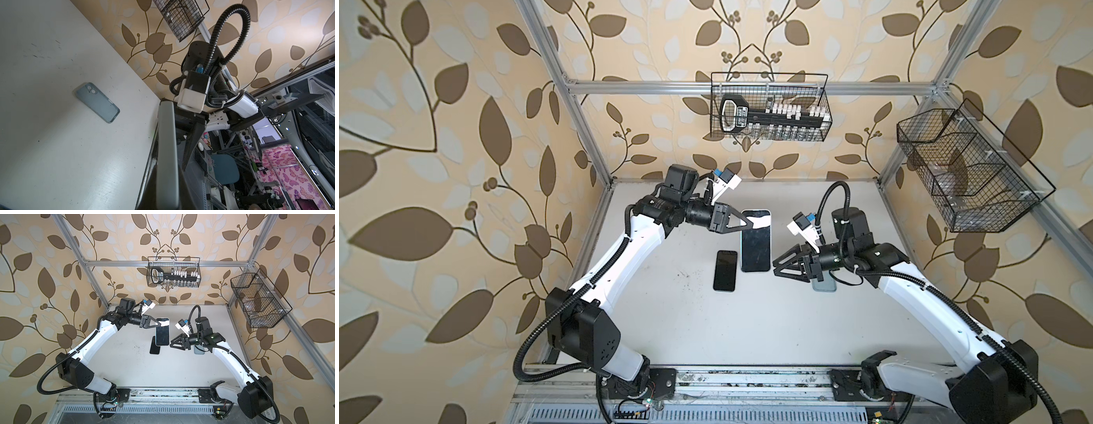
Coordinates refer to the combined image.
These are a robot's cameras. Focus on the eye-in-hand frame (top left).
Input: Roughly how far is pixel (133,110) from the empty blue-grey case @ (97,102) in the actual scene (cm)? Tell me briefly.
Output: 15.9 centimeters
Input: Determine whether the empty blue-grey case @ (97,102) or pixel (203,184) is closer to the camera. Tell me briefly.
Output: That would be the empty blue-grey case @ (97,102).
Input: Pixel (133,110): less than 88 centimeters from camera? Return a boolean.
Output: true
